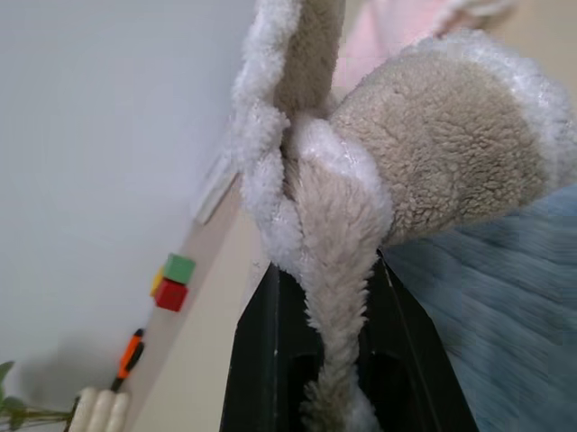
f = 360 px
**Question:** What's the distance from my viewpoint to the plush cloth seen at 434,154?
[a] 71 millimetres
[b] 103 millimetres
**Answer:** a

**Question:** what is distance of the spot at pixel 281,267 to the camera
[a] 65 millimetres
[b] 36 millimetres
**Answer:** a

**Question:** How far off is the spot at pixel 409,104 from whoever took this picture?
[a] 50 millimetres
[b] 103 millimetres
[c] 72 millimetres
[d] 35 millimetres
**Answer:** c

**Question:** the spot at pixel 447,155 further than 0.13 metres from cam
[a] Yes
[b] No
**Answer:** b

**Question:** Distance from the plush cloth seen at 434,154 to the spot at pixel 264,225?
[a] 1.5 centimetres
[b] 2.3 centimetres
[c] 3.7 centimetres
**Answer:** c

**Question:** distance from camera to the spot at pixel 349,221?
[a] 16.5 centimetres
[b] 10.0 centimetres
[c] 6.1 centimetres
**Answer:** c

